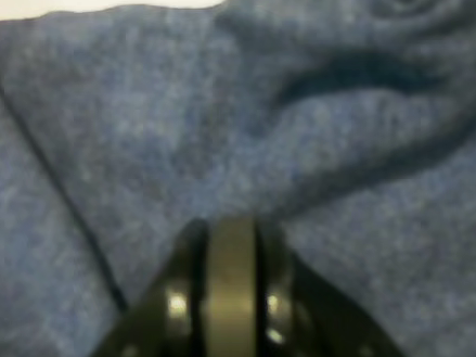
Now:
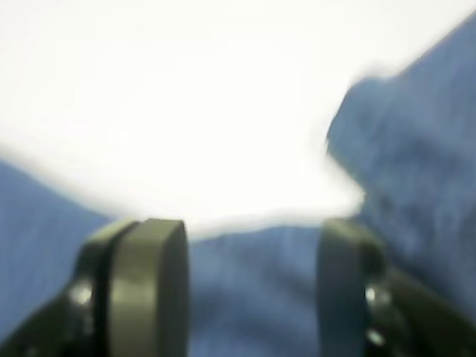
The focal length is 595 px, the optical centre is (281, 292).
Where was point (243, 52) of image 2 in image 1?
out of view
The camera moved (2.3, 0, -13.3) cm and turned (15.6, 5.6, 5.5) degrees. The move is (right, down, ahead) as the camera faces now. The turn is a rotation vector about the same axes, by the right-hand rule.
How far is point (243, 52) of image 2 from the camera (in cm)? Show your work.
Same point in image 1: out of view, so can't triangulate
Depth by eye: about 30.3 cm
